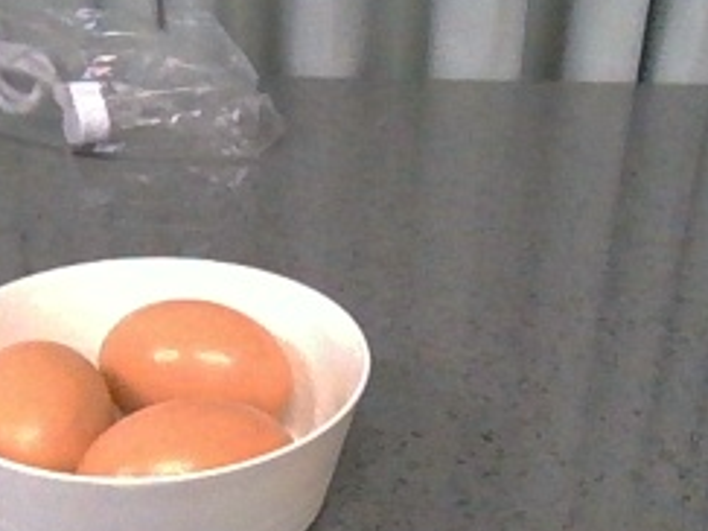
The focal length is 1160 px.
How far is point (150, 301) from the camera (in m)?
0.35
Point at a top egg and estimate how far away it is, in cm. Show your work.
Location: (173, 351)
Edge pixels: (100, 353), (286, 360)
Size in pixels = √((286 − 100)² + (360 − 353)²) = 186 px
True size ≈ 5.3 cm
Depth = focal length × true size ÷ size in pixels = 1160 × 5.3 ÷ 186 = 33.1 cm
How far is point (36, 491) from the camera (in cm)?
26.3
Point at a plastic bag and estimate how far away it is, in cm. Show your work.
Location: (36, 68)
Edge pixels: (41, 141), (76, 2)
Size in pixels = √((76 − 41)² + (141 − 2)²) = 143 px
True size ≈ 7.4 cm
Depth = focal length × true size ÷ size in pixels = 1160 × 7.4 ÷ 143 = 60.0 cm
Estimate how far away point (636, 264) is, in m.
0.47
